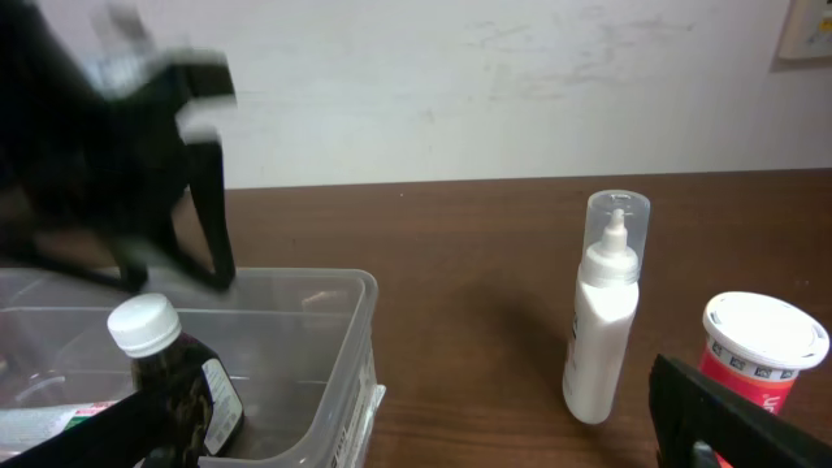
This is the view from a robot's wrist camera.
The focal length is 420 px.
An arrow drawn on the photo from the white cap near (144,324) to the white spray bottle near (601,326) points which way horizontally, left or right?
Right
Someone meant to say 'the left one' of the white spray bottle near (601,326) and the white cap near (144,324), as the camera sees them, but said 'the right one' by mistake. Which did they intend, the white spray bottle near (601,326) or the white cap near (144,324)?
The white cap
